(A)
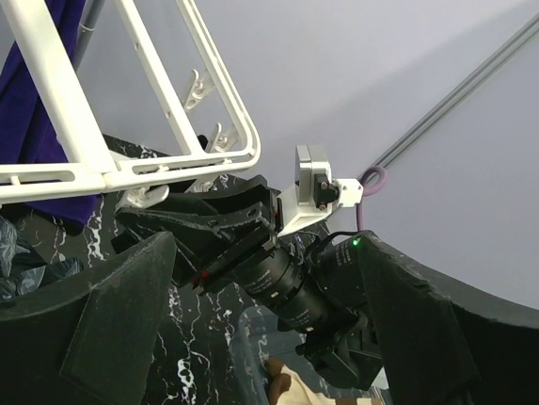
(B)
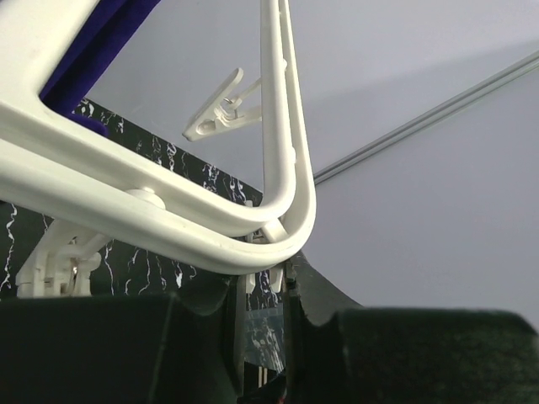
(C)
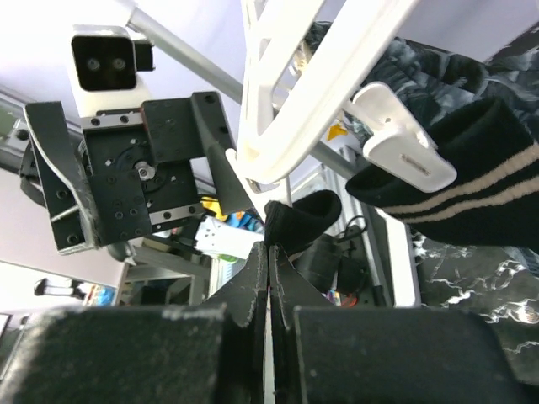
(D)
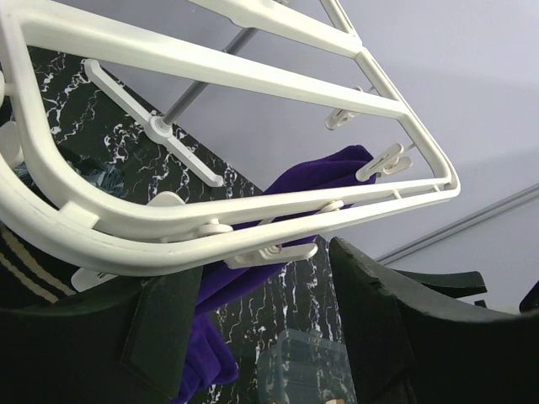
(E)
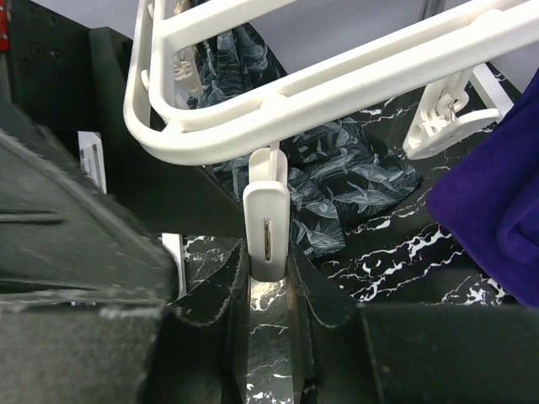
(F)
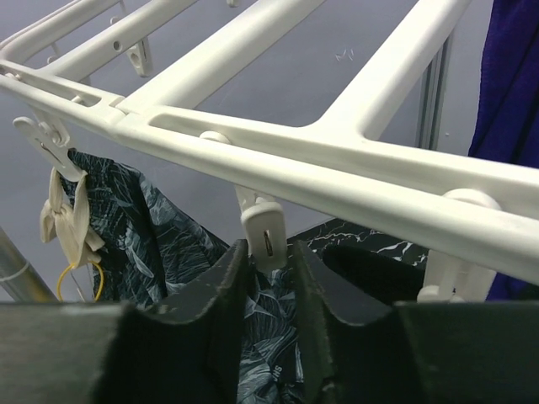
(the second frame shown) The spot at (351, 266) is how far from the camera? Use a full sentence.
The spot at (351, 266) appears at a camera distance of 0.920 m.
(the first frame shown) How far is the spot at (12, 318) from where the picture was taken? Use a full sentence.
In camera coordinates, the spot at (12, 318) has a depth of 0.062 m.
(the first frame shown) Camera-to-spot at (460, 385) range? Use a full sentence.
From the lens, the spot at (460, 385) is about 0.069 m away.
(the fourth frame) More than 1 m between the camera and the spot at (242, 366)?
No.
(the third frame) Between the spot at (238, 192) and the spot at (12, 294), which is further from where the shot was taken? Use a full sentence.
For the spot at (12, 294) versus the spot at (238, 192), the deeper object is the spot at (12, 294).
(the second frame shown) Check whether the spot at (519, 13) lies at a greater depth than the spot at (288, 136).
Yes.
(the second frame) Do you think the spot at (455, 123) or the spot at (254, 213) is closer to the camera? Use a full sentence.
Comparing the spot at (455, 123) and the spot at (254, 213), the smaller distance from the camera belongs to the spot at (254, 213).
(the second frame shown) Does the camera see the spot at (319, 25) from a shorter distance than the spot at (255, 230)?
No.
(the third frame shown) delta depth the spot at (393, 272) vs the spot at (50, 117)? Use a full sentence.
Relative to the camera, the spot at (393, 272) is deeper than the spot at (50, 117) by 0.296 m.
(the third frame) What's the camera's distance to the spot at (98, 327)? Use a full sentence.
The depth of the spot at (98, 327) is 0.032 m.
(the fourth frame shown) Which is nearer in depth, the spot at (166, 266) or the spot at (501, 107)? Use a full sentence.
Of the spot at (166, 266) and the spot at (501, 107), nearest the camera position is the spot at (166, 266).
